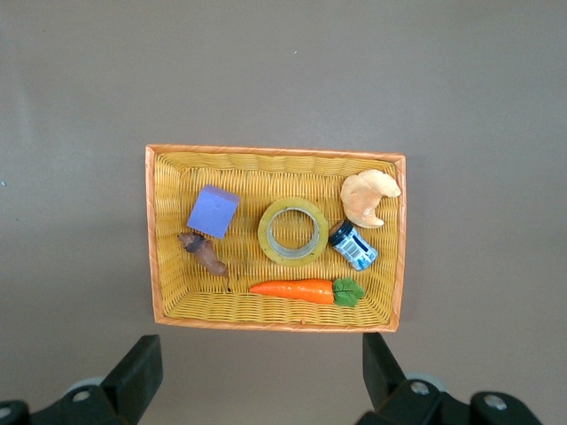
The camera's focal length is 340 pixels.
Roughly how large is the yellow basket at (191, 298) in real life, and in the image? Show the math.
Physical size ≈ 38.9 cm
Edges: (149, 235), (405, 243)
Size in pixels = √((405 - 149)² + (243 - 235)²) = 256 px
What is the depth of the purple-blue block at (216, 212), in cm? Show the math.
Physical size ≈ 5.9 cm
Edges: (195, 203), (231, 218)
Size in pixels = √((231 - 195)² + (218 - 203)²) = 39 px
Depth = focal length · physical size / size in pixels = 340 · 5.9 / 39 = 51.4 cm
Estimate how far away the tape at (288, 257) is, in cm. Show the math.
Physical size ≈ 11.0 cm
Edges: (258, 231), (328, 231)
Size in pixels = 328 - 258 = 70 px
Depth = focal length · physical size / size in pixels = 340 · 11.0 / 70 = 53.4 cm
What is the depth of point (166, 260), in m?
0.538
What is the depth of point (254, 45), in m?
0.549
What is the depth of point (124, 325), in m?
0.603
